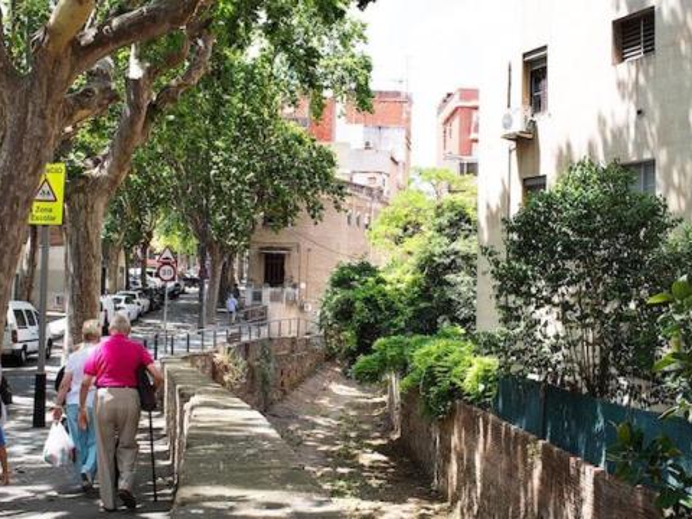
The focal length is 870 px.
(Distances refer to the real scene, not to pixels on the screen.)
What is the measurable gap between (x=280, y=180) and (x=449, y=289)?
60.9ft

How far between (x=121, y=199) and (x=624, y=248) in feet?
122

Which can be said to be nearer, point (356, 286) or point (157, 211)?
point (356, 286)

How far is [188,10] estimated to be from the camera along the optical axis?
10564 mm

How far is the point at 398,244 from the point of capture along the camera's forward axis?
41017mm

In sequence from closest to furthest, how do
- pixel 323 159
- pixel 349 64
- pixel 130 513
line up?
pixel 130 513
pixel 349 64
pixel 323 159

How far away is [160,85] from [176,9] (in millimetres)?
8864

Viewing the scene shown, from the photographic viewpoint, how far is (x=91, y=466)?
8906 mm

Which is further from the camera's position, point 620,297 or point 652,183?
point 652,183

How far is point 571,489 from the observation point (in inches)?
384

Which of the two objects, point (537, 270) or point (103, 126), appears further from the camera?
point (103, 126)

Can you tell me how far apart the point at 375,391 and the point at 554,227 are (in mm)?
22815

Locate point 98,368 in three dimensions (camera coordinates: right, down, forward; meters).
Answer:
(-2.27, 1.00, 7.92)

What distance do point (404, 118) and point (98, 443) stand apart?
7329 cm

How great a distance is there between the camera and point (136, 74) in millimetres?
15519

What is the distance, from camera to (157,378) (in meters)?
8.13

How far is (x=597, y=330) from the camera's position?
10.4 metres

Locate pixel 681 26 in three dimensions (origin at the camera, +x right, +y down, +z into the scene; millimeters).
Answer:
(5057, -3516, 13356)

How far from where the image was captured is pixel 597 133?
48.4 ft

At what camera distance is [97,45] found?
1060cm

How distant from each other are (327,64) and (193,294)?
52761 millimetres

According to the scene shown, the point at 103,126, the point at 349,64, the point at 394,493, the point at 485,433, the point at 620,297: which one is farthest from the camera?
the point at 349,64

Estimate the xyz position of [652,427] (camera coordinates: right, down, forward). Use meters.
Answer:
(2.91, 1.60, 8.40)
